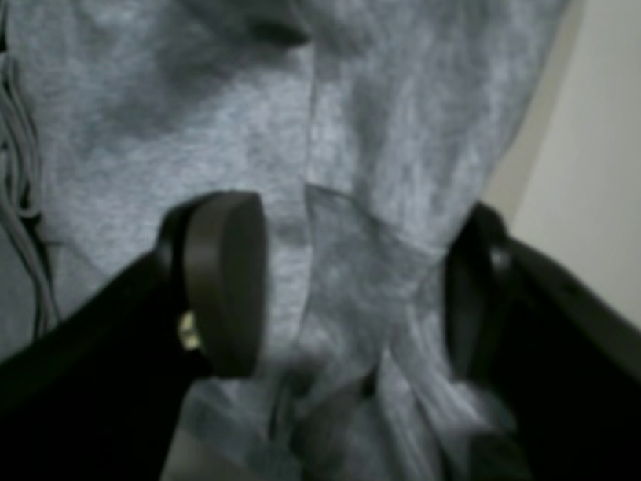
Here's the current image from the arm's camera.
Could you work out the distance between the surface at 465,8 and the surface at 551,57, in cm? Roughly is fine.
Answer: Approximately 2 centimetres.
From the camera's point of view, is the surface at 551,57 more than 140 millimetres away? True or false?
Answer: false
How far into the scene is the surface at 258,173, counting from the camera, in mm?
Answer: About 126 millimetres from the camera.
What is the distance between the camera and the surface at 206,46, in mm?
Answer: It's about 127 millimetres away.
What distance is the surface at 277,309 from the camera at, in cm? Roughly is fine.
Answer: About 12 centimetres from the camera.
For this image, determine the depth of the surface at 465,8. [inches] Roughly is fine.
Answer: Close to 4 inches.
